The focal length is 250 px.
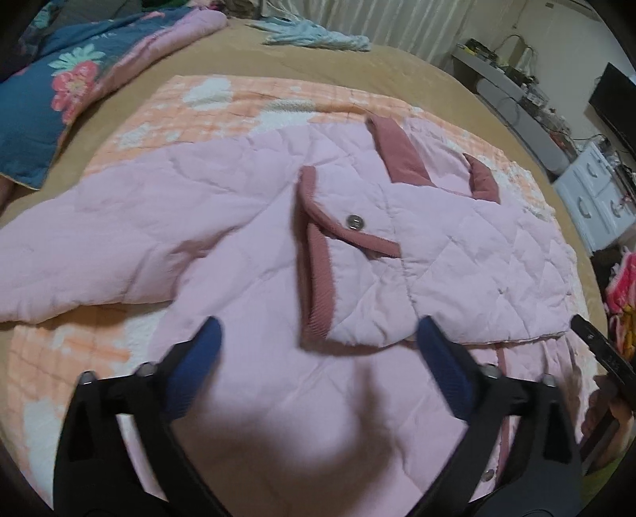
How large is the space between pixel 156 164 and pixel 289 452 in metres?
0.267

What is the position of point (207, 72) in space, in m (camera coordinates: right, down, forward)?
(-0.247, -0.405, 0.397)

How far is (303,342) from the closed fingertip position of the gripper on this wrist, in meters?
0.033

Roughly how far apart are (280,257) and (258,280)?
0.025 metres

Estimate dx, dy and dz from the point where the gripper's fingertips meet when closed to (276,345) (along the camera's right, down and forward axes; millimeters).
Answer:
(-25, 23, 15)

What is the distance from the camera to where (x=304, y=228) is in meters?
0.196

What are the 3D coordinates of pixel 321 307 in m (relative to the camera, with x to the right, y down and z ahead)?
(0.002, 0.030, 0.134)

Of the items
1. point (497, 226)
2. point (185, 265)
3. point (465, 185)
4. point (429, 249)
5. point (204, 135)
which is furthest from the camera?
point (465, 185)

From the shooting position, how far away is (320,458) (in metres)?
0.110

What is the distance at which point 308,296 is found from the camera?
0.553 feet

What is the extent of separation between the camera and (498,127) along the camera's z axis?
68.6 cm

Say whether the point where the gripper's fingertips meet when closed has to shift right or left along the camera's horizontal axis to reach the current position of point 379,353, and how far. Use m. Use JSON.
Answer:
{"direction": "right", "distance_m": 0.044}

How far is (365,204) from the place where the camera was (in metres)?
0.191

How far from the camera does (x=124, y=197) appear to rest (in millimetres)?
167

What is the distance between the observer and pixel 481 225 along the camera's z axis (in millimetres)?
214

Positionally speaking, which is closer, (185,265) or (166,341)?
(166,341)

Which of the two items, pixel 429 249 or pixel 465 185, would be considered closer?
pixel 429 249

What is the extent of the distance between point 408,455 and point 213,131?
0.405 m

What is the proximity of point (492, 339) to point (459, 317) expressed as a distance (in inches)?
2.36

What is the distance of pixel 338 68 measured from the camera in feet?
1.712

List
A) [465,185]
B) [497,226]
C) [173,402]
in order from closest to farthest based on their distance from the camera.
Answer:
1. [173,402]
2. [497,226]
3. [465,185]

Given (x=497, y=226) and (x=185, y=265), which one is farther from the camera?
(x=497, y=226)

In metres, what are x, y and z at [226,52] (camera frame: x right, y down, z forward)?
(-0.262, -0.581, 0.495)

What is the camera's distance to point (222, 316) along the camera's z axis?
0.474ft

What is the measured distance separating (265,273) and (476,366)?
13.9cm

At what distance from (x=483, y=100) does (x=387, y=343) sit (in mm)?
2279

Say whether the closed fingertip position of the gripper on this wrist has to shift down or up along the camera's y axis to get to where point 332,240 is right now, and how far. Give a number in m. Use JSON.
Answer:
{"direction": "up", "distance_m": 0.043}
